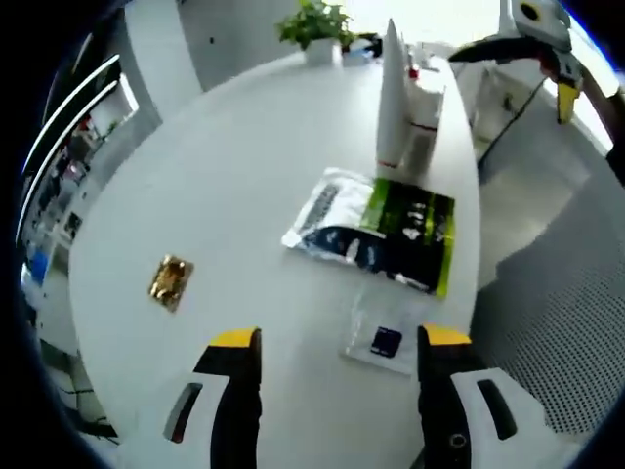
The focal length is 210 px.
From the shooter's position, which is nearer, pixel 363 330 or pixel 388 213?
pixel 363 330

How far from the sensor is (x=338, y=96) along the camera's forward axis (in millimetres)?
398

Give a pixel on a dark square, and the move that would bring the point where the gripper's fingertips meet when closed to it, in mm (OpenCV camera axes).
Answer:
(382,340), offset (43, 29, 24)

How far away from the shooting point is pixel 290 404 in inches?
4.94

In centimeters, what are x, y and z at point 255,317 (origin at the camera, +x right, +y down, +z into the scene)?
(-6.8, 6.8, 16.7)

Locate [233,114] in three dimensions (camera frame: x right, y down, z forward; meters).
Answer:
(-0.252, -0.324, 0.419)

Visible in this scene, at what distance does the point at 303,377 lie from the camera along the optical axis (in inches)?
5.42

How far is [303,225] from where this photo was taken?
0.21 m

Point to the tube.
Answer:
(392, 92)

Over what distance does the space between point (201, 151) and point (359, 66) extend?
2.239 feet

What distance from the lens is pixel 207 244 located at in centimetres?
21.3

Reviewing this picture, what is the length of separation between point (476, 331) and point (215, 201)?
0.34m

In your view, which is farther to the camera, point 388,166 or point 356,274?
point 388,166

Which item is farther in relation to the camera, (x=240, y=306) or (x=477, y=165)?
(x=477, y=165)

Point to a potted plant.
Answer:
[318, 24]

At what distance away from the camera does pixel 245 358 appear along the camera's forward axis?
0.07 meters

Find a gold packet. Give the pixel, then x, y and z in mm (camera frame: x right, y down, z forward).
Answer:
(170, 282), at (-194, 51, 190)

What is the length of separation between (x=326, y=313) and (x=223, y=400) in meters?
0.12

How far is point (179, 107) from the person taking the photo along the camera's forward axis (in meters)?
1.58

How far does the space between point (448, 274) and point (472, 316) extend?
0.154 ft

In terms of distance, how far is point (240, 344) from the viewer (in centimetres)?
8.4
